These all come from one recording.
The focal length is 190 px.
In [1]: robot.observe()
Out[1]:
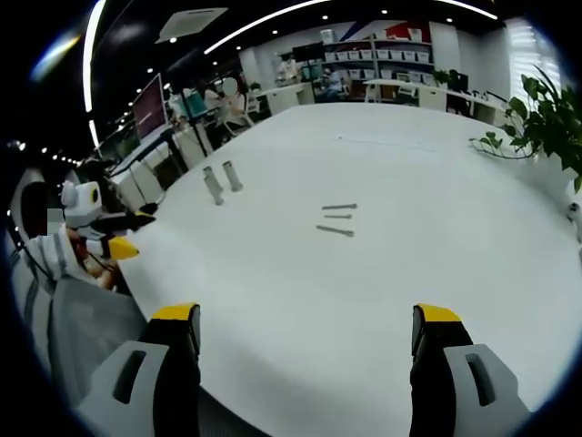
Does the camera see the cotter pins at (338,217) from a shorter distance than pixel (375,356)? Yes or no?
no

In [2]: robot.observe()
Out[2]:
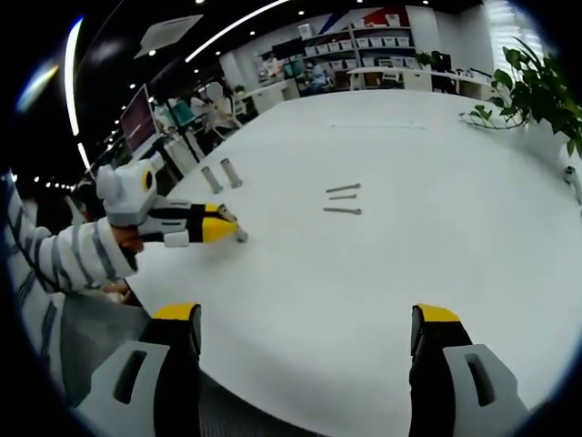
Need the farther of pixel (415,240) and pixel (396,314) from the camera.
pixel (415,240)

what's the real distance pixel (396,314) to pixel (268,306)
129 mm

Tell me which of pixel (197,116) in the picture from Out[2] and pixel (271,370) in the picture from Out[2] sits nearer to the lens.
pixel (271,370) in the picture from Out[2]

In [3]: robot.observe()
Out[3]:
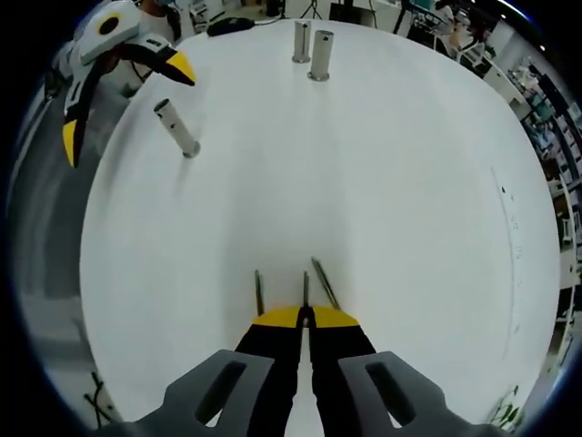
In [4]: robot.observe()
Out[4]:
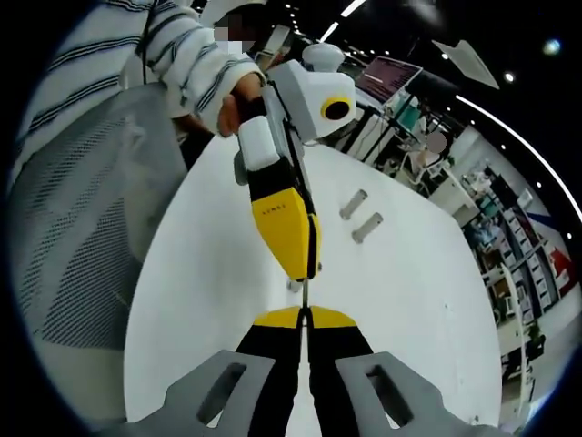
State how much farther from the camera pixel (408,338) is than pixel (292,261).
140 mm

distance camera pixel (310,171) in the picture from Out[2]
348 mm

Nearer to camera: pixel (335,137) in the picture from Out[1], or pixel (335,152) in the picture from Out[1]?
pixel (335,152) in the picture from Out[1]

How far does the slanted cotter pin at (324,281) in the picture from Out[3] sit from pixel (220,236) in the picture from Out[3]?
80 mm

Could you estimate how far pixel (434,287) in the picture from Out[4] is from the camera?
365 mm

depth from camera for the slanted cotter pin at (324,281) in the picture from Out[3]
125 mm

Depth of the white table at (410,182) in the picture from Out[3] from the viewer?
150 mm

